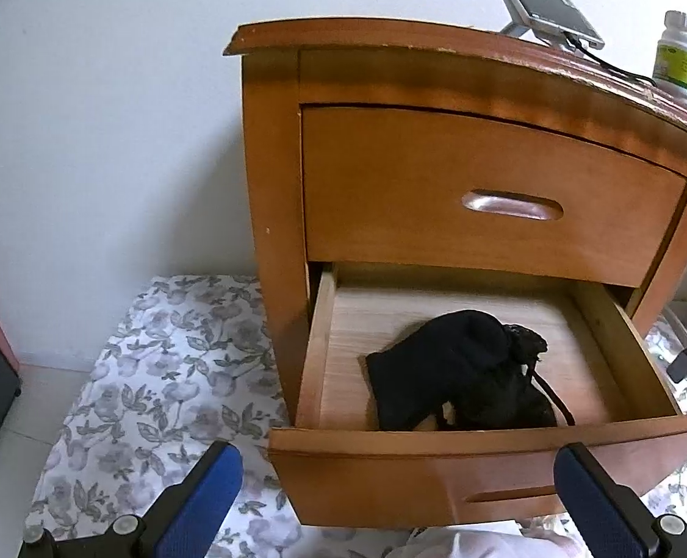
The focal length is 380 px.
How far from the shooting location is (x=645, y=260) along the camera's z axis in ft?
1.02

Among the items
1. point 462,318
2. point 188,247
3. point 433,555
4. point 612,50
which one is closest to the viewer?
point 433,555

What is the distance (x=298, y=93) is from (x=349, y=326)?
26.0cm

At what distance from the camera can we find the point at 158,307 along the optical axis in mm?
732

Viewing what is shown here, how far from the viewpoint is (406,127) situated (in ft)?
0.91

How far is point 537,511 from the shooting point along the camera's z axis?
259mm

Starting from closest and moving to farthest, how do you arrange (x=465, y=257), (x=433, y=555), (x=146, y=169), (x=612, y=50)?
(x=433, y=555), (x=465, y=257), (x=612, y=50), (x=146, y=169)

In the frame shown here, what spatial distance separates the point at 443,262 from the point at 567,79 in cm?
20.5

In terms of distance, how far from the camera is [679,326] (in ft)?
2.13

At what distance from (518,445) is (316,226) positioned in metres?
0.24

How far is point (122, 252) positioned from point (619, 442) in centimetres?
98.9

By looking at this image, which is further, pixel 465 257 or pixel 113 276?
pixel 113 276

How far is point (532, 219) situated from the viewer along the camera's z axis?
30.9cm

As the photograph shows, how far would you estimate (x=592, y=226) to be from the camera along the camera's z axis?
30.3 centimetres

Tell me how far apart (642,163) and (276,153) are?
325mm

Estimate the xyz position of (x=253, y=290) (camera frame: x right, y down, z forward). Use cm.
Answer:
(-18.7, 2.0, 76.4)

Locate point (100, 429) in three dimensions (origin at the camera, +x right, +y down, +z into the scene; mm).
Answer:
(-413, 223, 487)

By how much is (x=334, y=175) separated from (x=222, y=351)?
43.0 centimetres

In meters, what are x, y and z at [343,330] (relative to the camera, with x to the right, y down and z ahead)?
(-0.001, 0.058, 0.419)

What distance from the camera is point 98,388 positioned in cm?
55.6

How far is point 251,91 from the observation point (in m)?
0.26

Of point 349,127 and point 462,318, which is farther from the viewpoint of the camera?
point 462,318

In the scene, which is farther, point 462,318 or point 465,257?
point 462,318
